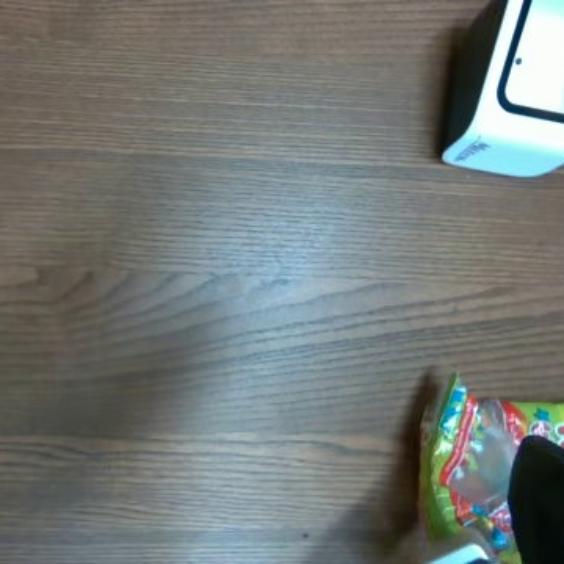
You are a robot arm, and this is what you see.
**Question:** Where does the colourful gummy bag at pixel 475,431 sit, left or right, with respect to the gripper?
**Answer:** right

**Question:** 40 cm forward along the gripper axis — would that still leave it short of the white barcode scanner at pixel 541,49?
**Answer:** nope

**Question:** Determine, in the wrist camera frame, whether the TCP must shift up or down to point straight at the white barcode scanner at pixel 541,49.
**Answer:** up

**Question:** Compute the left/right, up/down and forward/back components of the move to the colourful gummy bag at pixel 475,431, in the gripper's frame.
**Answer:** 18.3 cm to the right, 20.0 cm down, 22.8 cm forward

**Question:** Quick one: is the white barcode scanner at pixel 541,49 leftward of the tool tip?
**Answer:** nope

